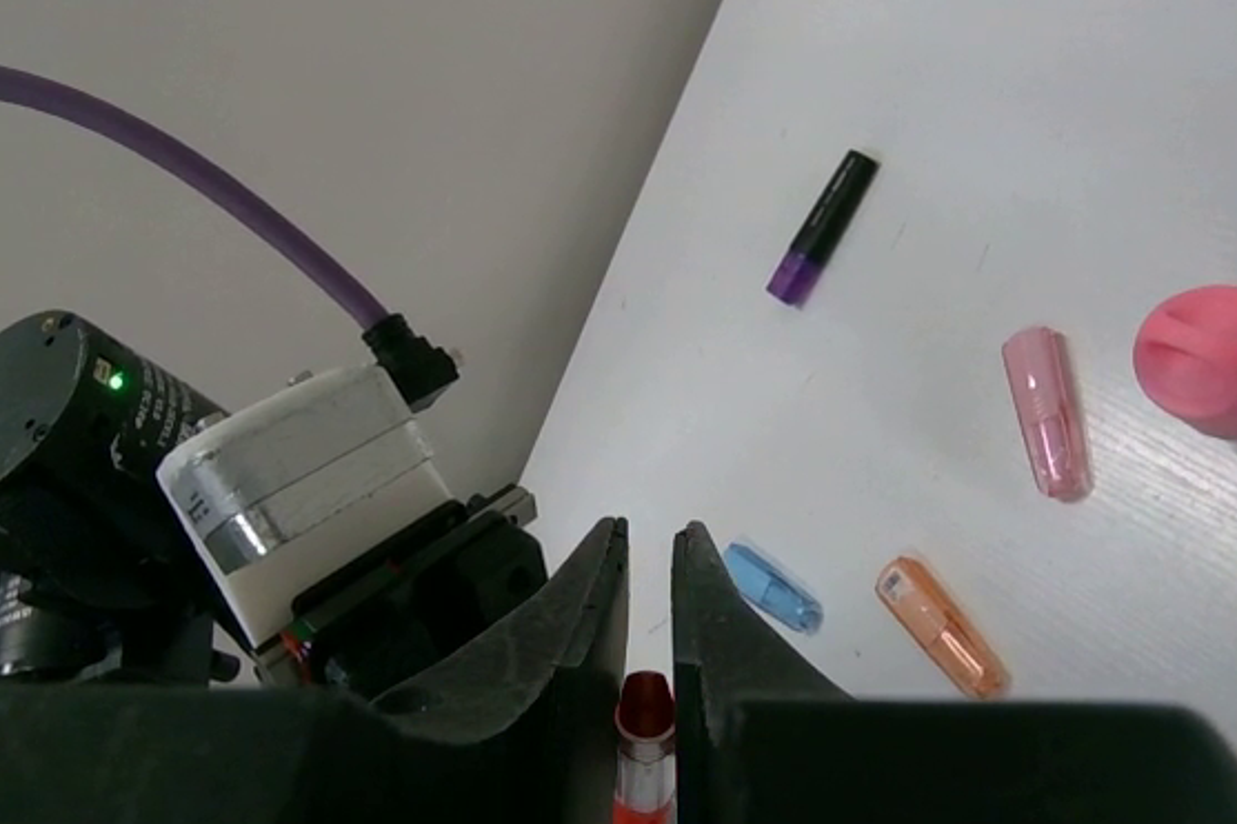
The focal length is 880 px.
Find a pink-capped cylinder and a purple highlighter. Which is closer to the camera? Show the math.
Pink-capped cylinder: at (1033, 356), depth ≈ 42.4 cm
Purple highlighter: at (816, 240), depth ≈ 55.9 cm
Compare the depths: 42.4 < 55.9
Closer to the camera: pink-capped cylinder
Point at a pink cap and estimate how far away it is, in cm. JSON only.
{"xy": [1227, 363], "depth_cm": 24.5}
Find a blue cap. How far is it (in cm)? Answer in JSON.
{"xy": [767, 589], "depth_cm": 53.1}
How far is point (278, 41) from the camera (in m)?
0.64
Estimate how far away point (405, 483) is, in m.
0.21
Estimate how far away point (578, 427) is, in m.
0.77
